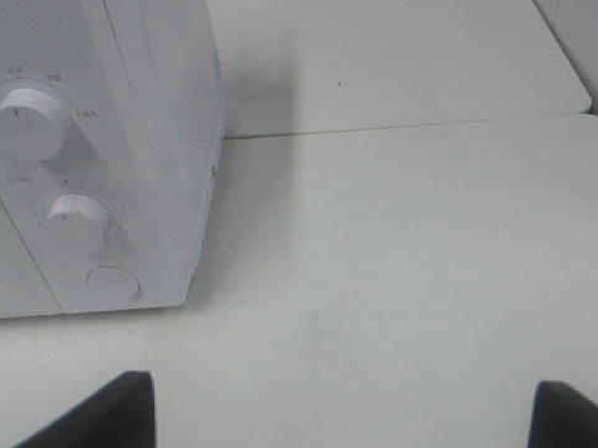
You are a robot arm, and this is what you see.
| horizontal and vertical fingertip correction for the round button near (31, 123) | 17 centimeters to the left / 2 centimeters up |
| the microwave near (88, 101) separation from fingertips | 30 centimeters |
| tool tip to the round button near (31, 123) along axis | 25 centimeters |
